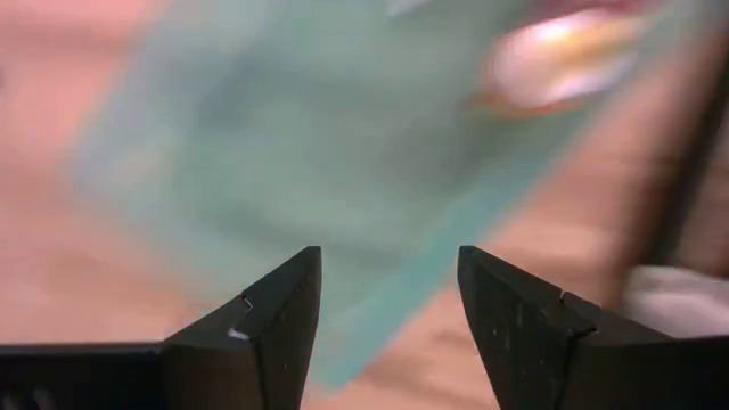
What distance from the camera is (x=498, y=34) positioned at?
0.213 meters

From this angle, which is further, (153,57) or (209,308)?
(209,308)

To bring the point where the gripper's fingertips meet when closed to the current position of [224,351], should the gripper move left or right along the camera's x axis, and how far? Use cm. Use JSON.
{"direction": "left", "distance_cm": 2.7}

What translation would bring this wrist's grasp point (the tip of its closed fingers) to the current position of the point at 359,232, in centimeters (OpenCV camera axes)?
(-1.2, 0.1, 13.5)

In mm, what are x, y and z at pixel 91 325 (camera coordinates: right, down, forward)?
(-209, 94, 285)

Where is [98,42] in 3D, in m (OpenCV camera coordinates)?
(-0.175, -0.107, 0.244)

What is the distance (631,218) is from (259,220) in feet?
0.767

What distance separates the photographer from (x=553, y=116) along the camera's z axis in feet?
0.712

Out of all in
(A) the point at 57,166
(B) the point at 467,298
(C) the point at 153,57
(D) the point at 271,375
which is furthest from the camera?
(A) the point at 57,166

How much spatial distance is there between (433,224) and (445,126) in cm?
6.1

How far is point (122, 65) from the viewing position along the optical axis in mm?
245

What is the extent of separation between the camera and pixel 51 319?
0.947 feet

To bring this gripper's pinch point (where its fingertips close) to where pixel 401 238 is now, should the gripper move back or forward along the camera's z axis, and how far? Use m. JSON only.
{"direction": "forward", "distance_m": 0.132}

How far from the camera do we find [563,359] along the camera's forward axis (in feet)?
0.213

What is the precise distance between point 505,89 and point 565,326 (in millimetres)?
184

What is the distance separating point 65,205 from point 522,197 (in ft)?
1.045

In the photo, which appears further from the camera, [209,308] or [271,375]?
[209,308]

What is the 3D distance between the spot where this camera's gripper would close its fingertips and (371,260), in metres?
0.139

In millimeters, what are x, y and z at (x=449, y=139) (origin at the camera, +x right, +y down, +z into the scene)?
(53, -39, 227)

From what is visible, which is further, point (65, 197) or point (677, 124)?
point (65, 197)

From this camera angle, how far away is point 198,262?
26.3cm

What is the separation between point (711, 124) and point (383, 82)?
0.186 m

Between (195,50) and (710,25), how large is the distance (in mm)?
297

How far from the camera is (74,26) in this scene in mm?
245

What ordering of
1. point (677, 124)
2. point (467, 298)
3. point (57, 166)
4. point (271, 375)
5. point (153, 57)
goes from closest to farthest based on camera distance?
point (271, 375) < point (467, 298) < point (677, 124) < point (153, 57) < point (57, 166)

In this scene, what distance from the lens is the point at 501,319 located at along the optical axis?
0.086 meters

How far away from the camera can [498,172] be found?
226 millimetres
